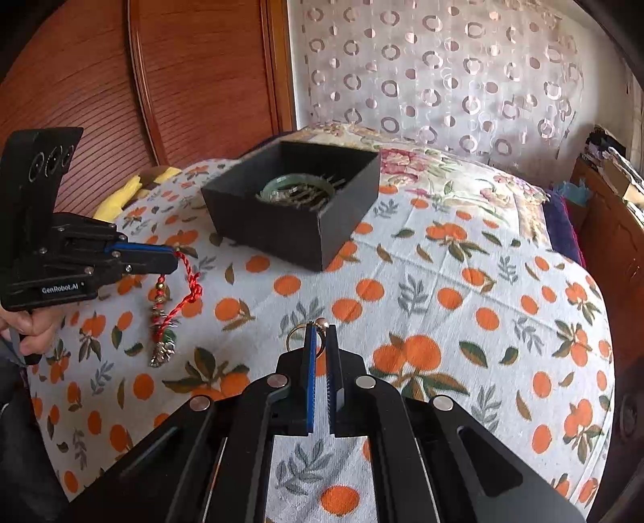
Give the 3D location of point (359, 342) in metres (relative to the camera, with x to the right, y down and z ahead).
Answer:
(0.024, 0.045, 0.151)

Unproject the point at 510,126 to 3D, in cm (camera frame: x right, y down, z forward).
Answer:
(138.6, -106.3, 117.5)

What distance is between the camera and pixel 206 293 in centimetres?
18.6

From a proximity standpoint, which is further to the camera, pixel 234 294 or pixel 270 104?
pixel 270 104

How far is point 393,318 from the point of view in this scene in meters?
0.162

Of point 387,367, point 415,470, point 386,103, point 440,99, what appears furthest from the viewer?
point 386,103

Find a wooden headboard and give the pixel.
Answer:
(160, 81)

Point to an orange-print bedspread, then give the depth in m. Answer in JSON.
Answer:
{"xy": [442, 305], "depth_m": 0.165}

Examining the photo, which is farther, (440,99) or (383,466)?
(440,99)

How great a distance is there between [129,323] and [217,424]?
0.560ft

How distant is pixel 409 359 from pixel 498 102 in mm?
2004

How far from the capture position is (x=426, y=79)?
1289 millimetres

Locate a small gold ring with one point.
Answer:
[298,334]

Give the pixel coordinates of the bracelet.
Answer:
(169, 309)

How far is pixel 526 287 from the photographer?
0.166 meters

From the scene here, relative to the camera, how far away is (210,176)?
0.348 metres

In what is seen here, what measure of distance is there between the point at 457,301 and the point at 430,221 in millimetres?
100

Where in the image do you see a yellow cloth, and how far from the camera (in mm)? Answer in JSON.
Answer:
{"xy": [120, 193], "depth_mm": 434}

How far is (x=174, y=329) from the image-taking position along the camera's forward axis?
0.535 ft

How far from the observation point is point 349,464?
0.331ft

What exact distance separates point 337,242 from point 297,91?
7.615 ft

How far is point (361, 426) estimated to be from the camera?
67mm
